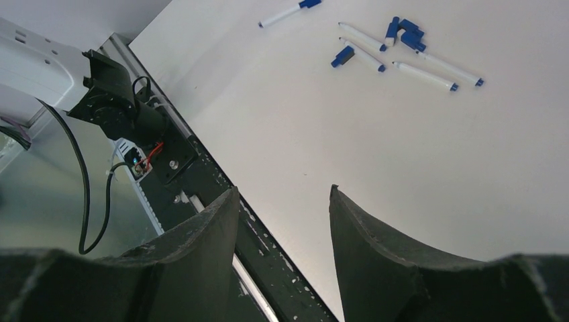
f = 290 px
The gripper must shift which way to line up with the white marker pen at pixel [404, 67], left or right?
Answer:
Right.
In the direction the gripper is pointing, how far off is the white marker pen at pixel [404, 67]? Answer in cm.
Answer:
About 24.2 centimeters.
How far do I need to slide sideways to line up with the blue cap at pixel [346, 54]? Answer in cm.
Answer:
Right: 8.4 centimeters.
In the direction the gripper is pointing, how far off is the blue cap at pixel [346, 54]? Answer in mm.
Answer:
About 282 millimeters.
